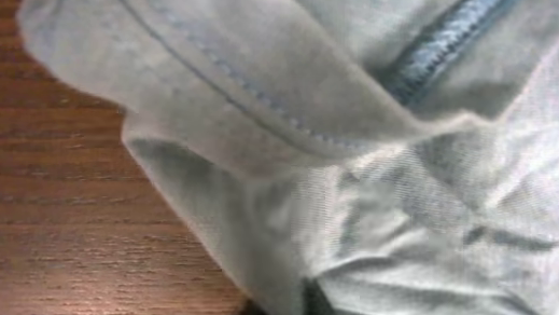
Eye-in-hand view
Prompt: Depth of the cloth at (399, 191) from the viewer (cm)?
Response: 9.1 centimeters

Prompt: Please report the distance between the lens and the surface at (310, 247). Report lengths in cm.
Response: 9.3 centimeters

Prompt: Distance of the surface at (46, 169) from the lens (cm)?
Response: 9.7 centimeters

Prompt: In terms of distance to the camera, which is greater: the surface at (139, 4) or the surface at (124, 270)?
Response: the surface at (124, 270)

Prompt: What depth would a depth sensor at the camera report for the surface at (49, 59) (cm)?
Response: 9.0 centimeters

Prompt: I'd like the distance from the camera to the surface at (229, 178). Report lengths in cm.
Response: 9.2 centimeters

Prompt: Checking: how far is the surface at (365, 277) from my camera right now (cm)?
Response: 9.4 centimeters

